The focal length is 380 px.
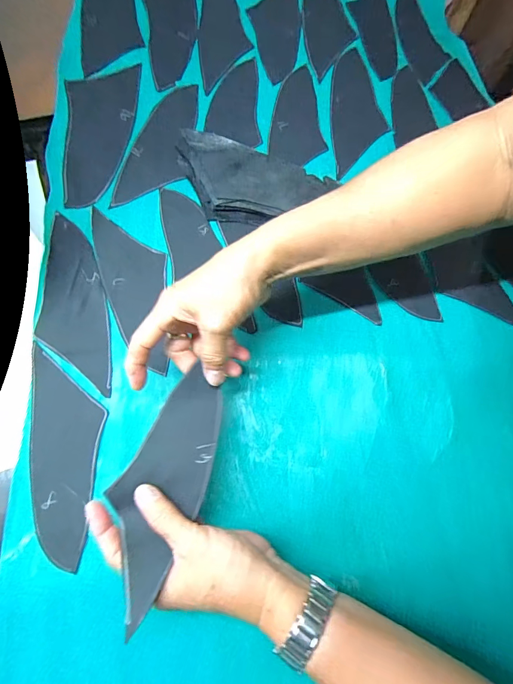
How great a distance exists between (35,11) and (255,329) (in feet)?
1.678

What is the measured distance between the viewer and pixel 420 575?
0.339 m

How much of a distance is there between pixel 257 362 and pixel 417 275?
0.205 m

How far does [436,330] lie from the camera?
1.276ft

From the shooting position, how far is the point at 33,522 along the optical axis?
0.334 m

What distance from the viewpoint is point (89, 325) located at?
1.277 feet

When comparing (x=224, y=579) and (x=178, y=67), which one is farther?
(x=178, y=67)

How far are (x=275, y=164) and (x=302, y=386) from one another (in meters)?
0.251

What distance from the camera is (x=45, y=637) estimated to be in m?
0.316

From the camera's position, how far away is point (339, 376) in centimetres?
37.7

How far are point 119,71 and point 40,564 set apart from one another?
53.7 centimetres

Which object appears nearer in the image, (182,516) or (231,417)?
(182,516)

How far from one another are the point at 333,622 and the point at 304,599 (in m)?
0.021

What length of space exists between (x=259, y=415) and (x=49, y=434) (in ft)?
0.661

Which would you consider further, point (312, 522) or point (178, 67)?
point (178, 67)

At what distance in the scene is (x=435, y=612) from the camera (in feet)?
1.072

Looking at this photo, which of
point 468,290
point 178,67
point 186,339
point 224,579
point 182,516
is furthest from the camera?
point 178,67

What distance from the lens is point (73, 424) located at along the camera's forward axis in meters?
0.363

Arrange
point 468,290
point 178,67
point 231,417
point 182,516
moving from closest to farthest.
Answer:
point 182,516 → point 231,417 → point 468,290 → point 178,67

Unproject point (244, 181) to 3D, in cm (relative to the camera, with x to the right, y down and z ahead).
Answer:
(-1.4, -17.9, 41.8)

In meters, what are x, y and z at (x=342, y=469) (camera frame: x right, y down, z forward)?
(0.083, 0.123, 0.361)

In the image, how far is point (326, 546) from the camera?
13.25 inches

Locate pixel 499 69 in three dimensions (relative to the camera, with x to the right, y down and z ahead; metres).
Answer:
(0.752, -0.843, 1.163)
